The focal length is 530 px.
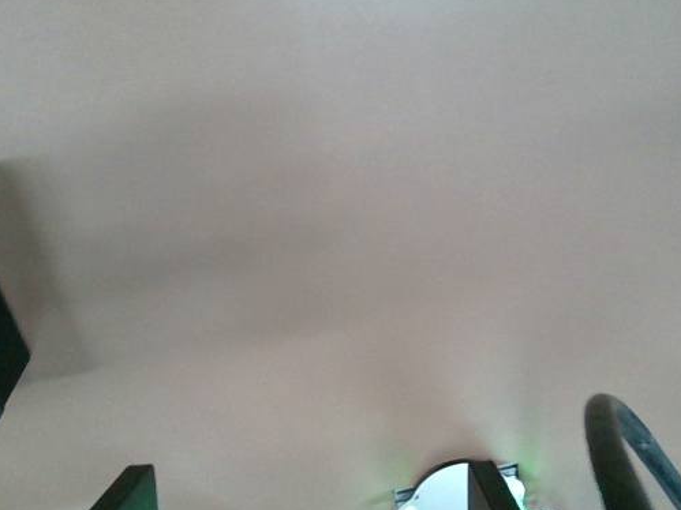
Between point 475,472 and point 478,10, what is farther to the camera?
point 478,10

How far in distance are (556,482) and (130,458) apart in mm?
613

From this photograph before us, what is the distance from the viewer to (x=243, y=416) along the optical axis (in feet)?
2.200

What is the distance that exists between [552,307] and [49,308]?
0.592 meters

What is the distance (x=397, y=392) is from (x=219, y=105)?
0.409 meters

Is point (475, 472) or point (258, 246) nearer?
point (475, 472)

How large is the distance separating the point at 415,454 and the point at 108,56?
60.8cm

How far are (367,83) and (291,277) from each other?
0.224 m

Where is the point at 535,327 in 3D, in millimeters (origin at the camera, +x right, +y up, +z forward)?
(248, -93, 662)

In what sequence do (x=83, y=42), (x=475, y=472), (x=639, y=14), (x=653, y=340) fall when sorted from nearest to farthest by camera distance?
(x=475, y=472), (x=83, y=42), (x=639, y=14), (x=653, y=340)

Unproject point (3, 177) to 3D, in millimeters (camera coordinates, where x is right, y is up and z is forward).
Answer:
(-336, 77, 530)

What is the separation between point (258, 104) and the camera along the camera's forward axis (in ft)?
1.731

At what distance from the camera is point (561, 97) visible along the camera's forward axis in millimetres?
554

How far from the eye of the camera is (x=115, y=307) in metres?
0.595

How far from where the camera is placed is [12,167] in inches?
20.74

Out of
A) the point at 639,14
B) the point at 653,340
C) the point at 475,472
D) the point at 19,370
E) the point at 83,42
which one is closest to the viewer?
the point at 475,472

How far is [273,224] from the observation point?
57.6cm

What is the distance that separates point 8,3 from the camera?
1.558 feet

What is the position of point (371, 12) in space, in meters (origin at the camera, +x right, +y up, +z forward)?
(0.030, 0.228, 0.506)

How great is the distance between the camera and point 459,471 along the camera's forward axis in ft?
2.352

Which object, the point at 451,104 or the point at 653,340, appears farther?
the point at 653,340

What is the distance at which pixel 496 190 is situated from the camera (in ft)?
1.922

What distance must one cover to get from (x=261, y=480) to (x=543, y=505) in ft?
1.434
